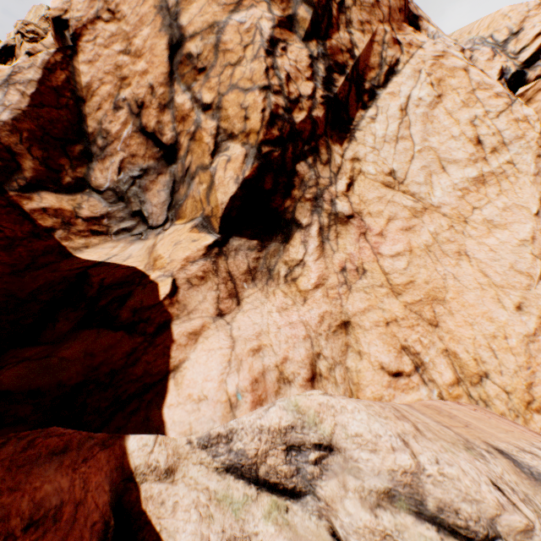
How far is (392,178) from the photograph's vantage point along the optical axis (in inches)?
470

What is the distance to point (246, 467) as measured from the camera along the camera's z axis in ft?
16.6

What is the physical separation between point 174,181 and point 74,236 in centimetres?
467

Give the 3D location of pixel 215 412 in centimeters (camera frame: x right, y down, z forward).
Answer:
(-131, 335, 639)

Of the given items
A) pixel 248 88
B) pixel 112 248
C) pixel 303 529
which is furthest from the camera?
pixel 112 248

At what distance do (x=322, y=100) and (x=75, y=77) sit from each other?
11593 millimetres

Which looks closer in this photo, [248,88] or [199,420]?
[199,420]

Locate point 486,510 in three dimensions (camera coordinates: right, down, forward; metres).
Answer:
(3.18, 3.53, 3.98)

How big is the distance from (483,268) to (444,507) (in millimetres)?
9000

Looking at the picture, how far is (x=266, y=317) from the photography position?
29.8 feet

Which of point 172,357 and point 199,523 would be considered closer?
point 199,523

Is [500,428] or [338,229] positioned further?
[338,229]

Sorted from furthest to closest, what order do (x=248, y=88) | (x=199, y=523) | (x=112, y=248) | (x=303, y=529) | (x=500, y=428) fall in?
(x=112, y=248) > (x=248, y=88) > (x=500, y=428) > (x=303, y=529) > (x=199, y=523)

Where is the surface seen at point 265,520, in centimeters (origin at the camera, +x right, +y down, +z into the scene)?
(-8, 439, 475)

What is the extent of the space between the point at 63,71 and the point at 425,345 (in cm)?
1907

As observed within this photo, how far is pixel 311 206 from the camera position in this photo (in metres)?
10.9

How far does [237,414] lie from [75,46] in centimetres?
1752

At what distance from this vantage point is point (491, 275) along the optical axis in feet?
32.9

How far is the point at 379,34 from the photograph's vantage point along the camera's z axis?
42.7 ft

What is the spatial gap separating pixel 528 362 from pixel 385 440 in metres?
7.44

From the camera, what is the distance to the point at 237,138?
412 inches

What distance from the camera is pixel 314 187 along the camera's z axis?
429 inches

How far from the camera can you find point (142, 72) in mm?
12109
